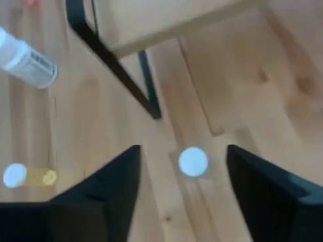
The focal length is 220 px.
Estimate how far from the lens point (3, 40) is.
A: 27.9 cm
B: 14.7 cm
A
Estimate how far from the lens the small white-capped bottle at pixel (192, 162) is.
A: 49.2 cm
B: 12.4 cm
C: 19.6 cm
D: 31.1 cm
C
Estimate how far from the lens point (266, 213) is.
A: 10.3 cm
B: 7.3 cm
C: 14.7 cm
B
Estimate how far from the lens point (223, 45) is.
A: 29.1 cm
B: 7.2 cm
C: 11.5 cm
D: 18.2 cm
A
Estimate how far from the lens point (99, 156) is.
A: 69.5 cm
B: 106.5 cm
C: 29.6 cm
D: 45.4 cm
C
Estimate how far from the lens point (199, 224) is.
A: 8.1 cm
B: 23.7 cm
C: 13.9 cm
B
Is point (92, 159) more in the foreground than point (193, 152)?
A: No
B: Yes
A
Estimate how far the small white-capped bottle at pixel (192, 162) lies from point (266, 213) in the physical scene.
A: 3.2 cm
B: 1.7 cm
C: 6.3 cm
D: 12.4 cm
D
